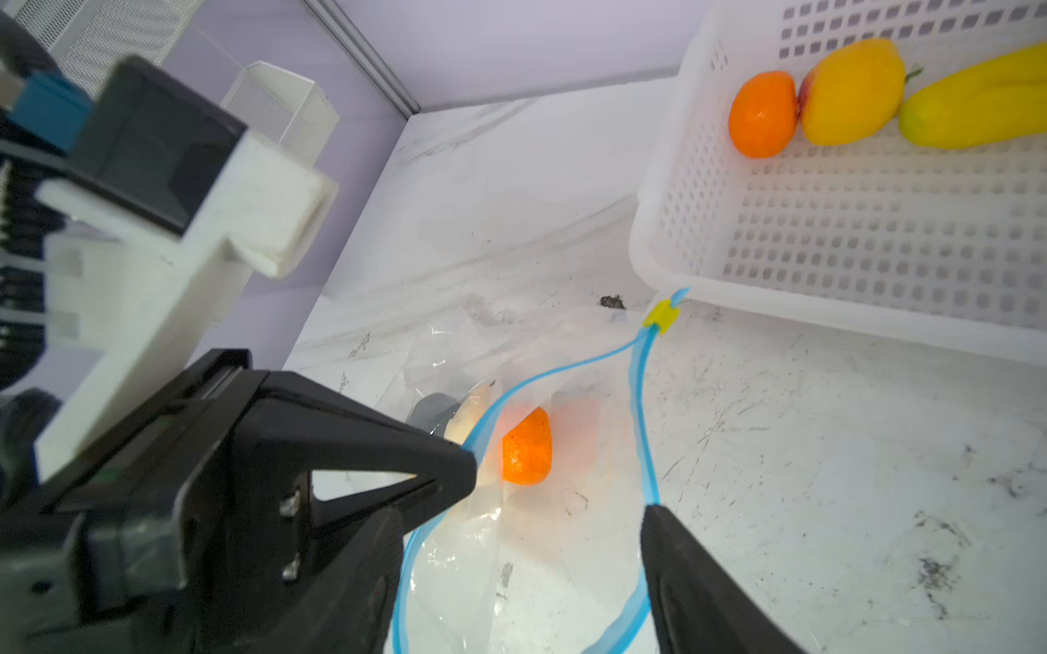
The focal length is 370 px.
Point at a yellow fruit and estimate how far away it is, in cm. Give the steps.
Position in the image: (852, 89)
Endpoints: (833, 52), (870, 135)
Span in the image = √((870 - 833)² + (135 - 52)²) = 91 px
Actual span ≈ 6.3 cm
Distance = focal length · actual span / span in the image = 370 · 6.3 / 91 = 25.6 cm
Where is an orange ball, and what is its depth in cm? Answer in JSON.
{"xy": [761, 123], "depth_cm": 29.4}
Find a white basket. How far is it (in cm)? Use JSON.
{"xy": [885, 237], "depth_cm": 26.6}
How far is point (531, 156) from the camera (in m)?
0.501
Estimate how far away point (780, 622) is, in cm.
22.9
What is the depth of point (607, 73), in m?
0.498
